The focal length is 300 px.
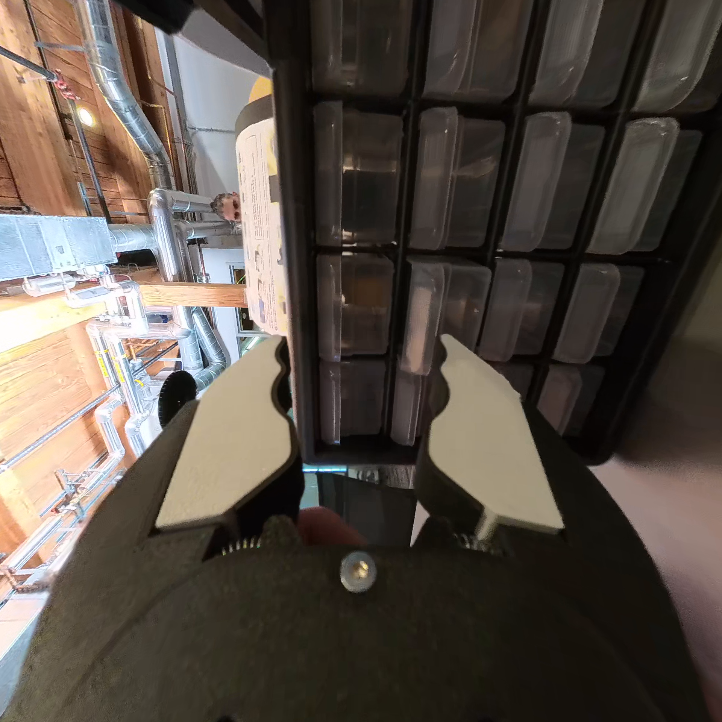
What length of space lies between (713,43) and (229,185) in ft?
16.219

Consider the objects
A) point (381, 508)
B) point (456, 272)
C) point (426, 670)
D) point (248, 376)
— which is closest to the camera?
point (426, 670)

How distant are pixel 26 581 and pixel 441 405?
3.454 m

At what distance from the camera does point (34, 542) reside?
7.001 feet

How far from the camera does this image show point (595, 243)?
153 mm

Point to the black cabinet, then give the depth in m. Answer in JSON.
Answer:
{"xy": [291, 234], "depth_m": 0.140}

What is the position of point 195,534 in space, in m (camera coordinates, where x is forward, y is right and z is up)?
(0.058, -0.032, -0.033)

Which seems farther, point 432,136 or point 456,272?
point 456,272

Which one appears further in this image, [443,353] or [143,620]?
[443,353]

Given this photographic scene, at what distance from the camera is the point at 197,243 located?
3882mm

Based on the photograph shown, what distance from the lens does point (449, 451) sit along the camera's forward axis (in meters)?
0.074

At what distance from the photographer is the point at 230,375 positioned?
0.099 metres

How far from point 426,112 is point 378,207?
1.61 inches

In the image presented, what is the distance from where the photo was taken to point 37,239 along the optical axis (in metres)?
1.694

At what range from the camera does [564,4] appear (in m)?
0.115

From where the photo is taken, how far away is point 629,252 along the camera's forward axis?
0.162 meters

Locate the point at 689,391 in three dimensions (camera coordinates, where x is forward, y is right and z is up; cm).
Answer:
(16.2, 17.6, -1.6)

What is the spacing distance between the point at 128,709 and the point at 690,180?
25.1 centimetres
